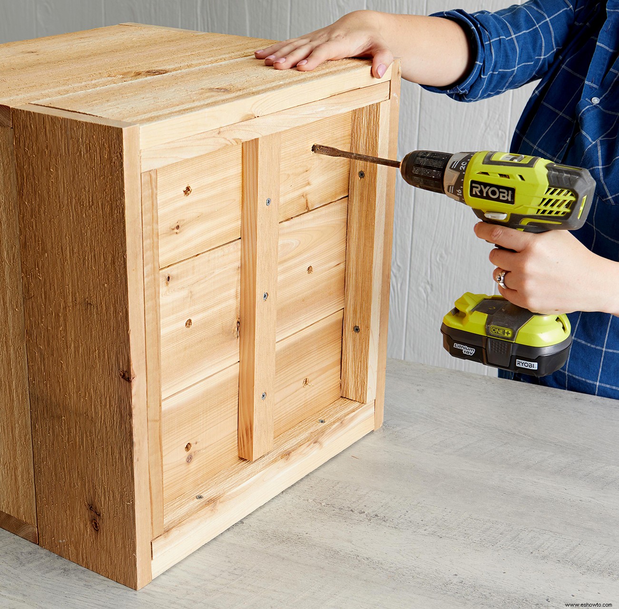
Question: Distance of the shirt cuff @ (x=474, y=50) from the lens?
Answer: The photo places the shirt cuff @ (x=474, y=50) at a depth of 1.42 m.

Question: Quick sanity check: the drill @ (x=507, y=207) more than 0.9 m out from the camera? True or false?
Answer: true

Question: Camera-to-point at (x=354, y=31) range?
Answer: The camera is separated from the point at (x=354, y=31) by 1.28 m.

Question: What's the distance from my viewpoint to the drill bit @ (x=353, y=155)?
Answer: By my estimate, the drill bit @ (x=353, y=155) is 1.24 m from the camera.

Question: Between the point at (x=94, y=303) and the battery pack @ (x=506, y=335), which is nearer the lens?
Answer: Comparing the battery pack @ (x=506, y=335) and the point at (x=94, y=303), the smaller distance from the camera belongs to the point at (x=94, y=303).

Question: So how far away from us is the point at (x=565, y=247) in this picture?
Answer: In this image, the depth of the point at (x=565, y=247) is roughly 1.21 m.

Question: I want to know how far the battery pack @ (x=506, y=335) is from the shirt cuff @ (x=474, y=50).
Answer: The battery pack @ (x=506, y=335) and the shirt cuff @ (x=474, y=50) are 0.37 m apart.

Question: Tell me the distance from the viewpoint to the point at (x=90, y=117).
Answer: Measured from the camera, the point at (x=90, y=117) is 1.00 m away.

